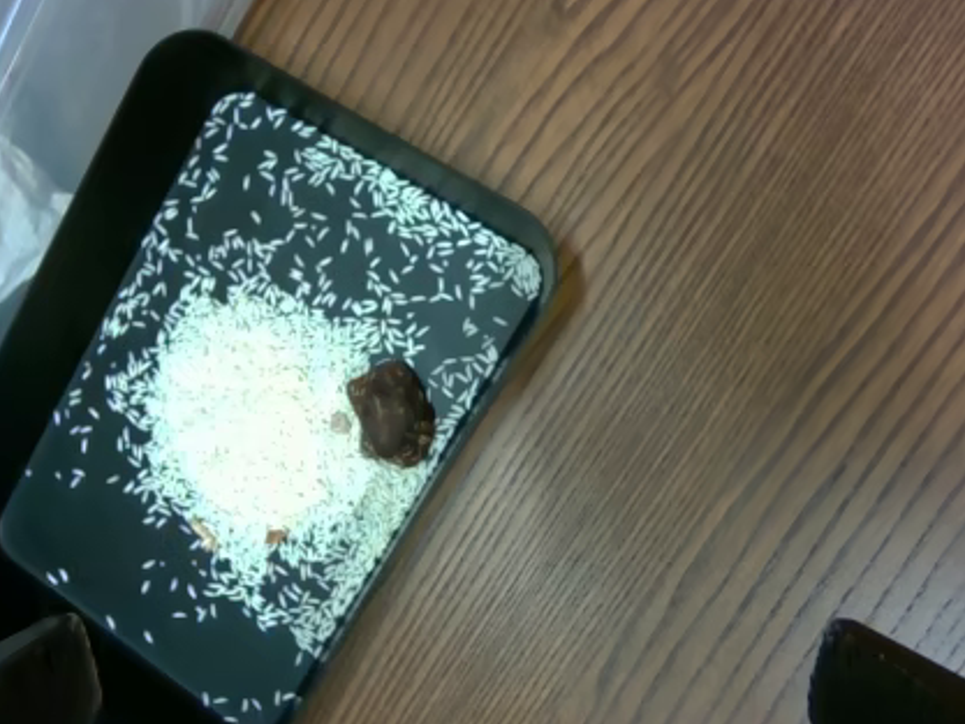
Length of the brown scrap near [389, 410]?
A: 6.6 cm
B: 4.4 cm
B

Is the brown scrap near [389, 410] small enough across to fit a 2 cm opening?
A: Yes
B: No
B

So how far away from us is the brown scrap near [389, 410] in this picture?
A: 52.6 cm
B: 30.3 cm
C: 17.5 cm
D: 91.4 cm
B

